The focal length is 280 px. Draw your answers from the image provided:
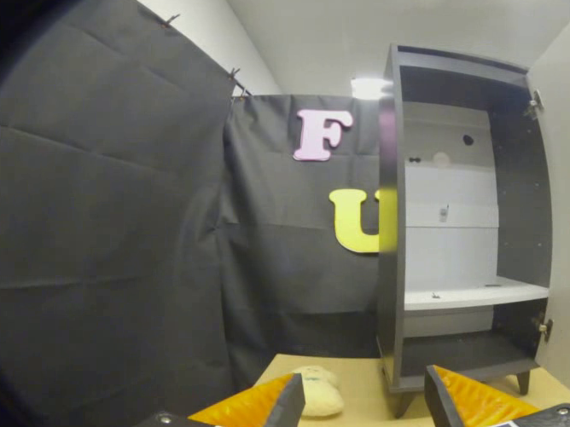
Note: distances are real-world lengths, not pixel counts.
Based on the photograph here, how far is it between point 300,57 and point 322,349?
3290 millimetres

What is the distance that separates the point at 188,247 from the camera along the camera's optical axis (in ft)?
3.504

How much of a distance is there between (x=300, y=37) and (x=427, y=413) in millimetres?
3389

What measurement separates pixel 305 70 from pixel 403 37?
133.1cm

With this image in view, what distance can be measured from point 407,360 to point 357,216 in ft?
2.699

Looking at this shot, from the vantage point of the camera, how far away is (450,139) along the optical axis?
76.3 centimetres

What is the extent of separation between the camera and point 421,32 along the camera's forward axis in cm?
191.0

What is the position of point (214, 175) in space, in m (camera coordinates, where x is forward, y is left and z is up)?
(1.330, 0.359, 0.212)

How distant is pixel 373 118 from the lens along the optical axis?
1.418 m

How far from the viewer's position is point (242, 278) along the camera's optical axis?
118.0cm

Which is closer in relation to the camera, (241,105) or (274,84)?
(241,105)

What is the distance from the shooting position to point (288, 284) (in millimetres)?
1138

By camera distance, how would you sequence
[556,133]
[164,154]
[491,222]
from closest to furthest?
[556,133] < [491,222] < [164,154]

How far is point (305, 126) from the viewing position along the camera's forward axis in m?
1.468

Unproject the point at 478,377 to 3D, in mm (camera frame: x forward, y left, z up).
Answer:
(364, -381, -401)

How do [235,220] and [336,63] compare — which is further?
[336,63]

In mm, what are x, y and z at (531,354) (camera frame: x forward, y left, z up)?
(365, -565, -391)

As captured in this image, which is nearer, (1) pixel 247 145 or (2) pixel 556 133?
(2) pixel 556 133

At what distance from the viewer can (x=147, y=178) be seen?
91.2 centimetres

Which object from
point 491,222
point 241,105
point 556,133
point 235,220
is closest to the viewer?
point 556,133

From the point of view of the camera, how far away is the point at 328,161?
136.9 cm

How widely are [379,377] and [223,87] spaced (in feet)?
5.600

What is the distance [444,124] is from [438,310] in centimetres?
70.8
